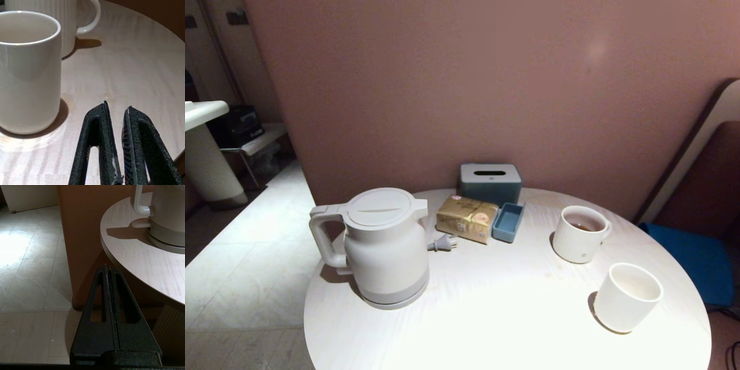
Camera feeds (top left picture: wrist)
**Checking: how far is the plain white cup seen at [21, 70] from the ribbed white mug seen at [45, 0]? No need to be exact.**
16 cm

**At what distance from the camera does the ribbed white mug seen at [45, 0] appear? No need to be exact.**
40 cm

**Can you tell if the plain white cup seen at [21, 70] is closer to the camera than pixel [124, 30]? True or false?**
true

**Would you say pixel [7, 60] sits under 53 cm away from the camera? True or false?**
true

